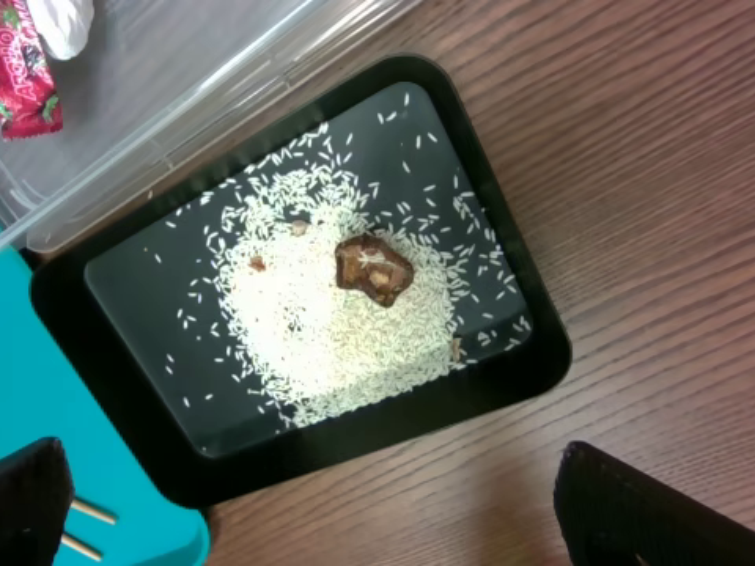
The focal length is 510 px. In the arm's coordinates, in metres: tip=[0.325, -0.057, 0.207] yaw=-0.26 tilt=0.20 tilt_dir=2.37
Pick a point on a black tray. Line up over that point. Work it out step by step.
Black tray: pixel (200, 477)
Where the gripper would land: (376, 223)
Error right in the picture ≈ -0.115 m
Error up in the picture ≈ -0.184 m
Picture right, in the arm's axes = (cos(yaw), sin(yaw)) = (cos(-0.26), sin(-0.26)) = (0.966, -0.257)
Picture up, in the arm's axes = (-sin(yaw), cos(yaw)) = (0.257, 0.966)
Move = error right · picture right + error up · picture up = -0.115 · (0.966, -0.257) + (-0.184) · (0.257, 0.966) = (-0.158, -0.148) m
Target = tip + move = (0.325, -0.057) + (-0.158, -0.148) = (0.167, -0.205) m
Distance to move = √((-0.158)² + (-0.148)²) = 0.216 m
Lined up before the move (within 0.02 m)? 0.216 ≥ 0.02, so no
